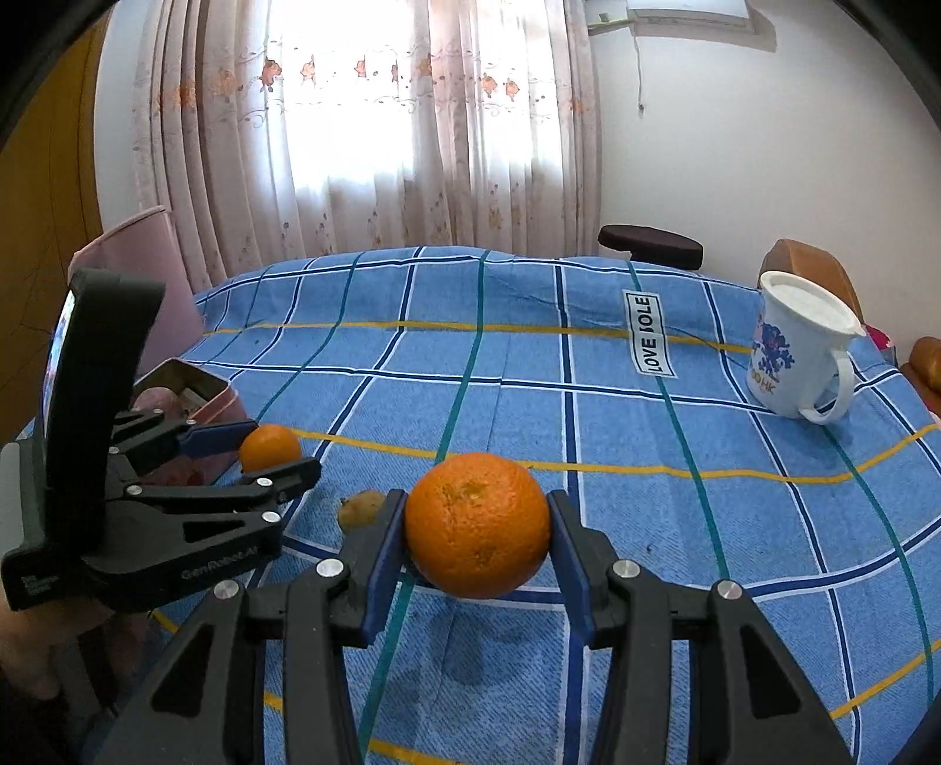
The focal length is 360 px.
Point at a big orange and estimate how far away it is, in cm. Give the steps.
Pixel: (478, 511)
Edge pixels: (404, 525), (549, 525)
Apparent size = 549 − 404 = 145 px
Real size ≈ 4.3 cm
Depth = focal length × real size ÷ apparent size = 360 × 4.3 ÷ 145 = 10.7 cm
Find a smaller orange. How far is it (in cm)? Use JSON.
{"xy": [269, 445], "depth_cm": 18.2}
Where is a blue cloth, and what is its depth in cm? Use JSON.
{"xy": [397, 359], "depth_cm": 30.5}
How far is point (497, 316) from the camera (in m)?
0.331
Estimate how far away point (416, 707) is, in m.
0.100
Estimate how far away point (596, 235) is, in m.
2.141
